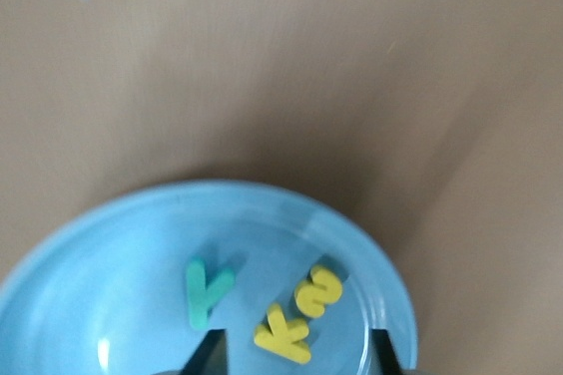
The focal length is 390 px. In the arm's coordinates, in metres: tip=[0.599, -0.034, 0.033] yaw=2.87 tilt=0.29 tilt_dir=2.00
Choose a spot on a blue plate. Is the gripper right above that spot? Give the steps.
Blue plate: pixel (90, 287)
Spot straight below the gripper: (288, 301)
Error right in the picture ~ -0.090 m
Error up in the picture ~ 0.021 m
Picture right, in the arm's axes = (cos(yaw), sin(yaw)) = (cos(2.87), sin(2.87)) = (-0.963, 0.268)
Picture up, in the arm's axes = (-sin(yaw), cos(yaw)) = (-0.268, -0.963)
Move = error right * picture right + error up * picture up = -0.090 * (-0.963, 0.268) + 0.021 * (-0.268, -0.963) = (0.081, -0.044) m
Goal = tip + move = (0.599, -0.034) + (0.081, -0.044) = (0.680, -0.078) m
Distance to move = sqrt(0.081**2 + (-0.044)**2) = 0.092 m
Lined up (within 0.02 m)? 0.092 >= 0.02, so no
